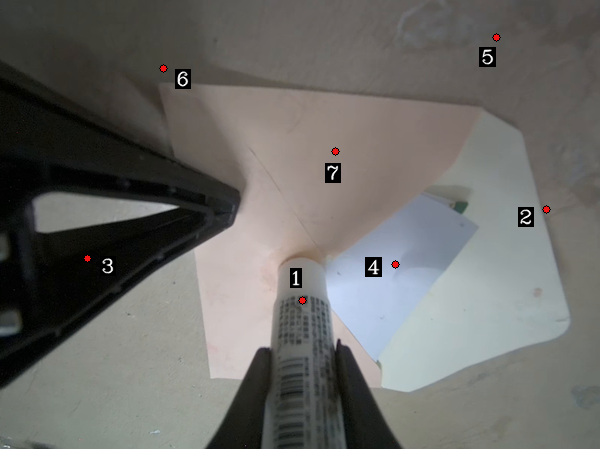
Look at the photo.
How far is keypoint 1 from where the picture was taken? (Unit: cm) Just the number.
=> 9.9
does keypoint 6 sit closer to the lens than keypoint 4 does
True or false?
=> True.
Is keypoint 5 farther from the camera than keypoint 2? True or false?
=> False.
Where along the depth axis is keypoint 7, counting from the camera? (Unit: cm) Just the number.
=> 9.8
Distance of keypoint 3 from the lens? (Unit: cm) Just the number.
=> 8.0
